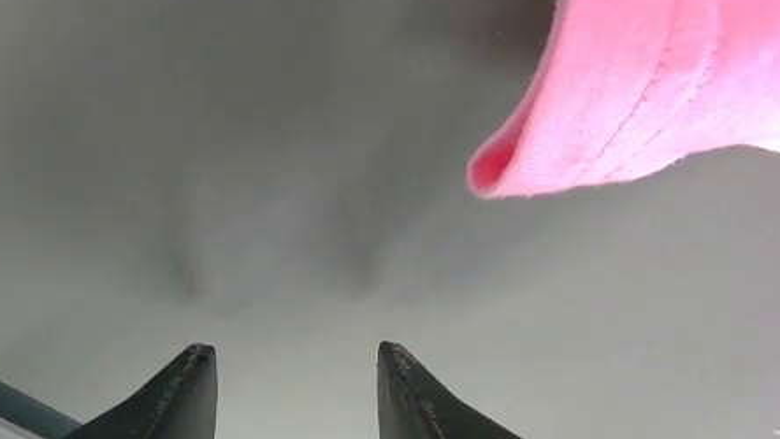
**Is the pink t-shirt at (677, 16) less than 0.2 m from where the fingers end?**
yes

